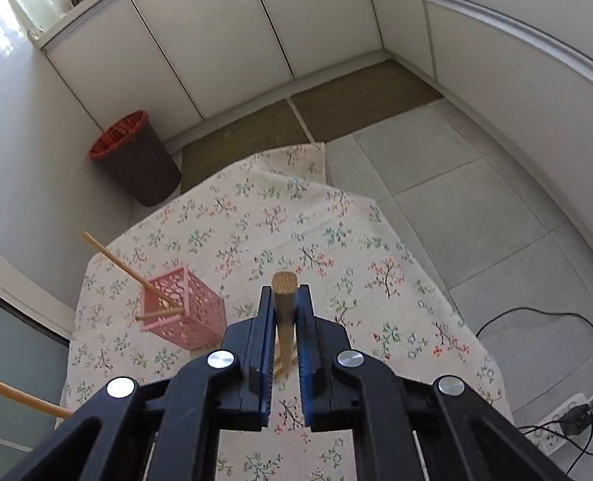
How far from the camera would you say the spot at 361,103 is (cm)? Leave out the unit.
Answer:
107.3
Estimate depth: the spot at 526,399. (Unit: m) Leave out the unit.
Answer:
0.426
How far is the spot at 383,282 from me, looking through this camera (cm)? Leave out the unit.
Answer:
39.5
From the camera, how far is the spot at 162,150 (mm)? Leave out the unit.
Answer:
1059
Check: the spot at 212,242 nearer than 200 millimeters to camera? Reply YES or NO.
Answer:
NO
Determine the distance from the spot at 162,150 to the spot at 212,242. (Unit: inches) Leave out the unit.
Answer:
27.8
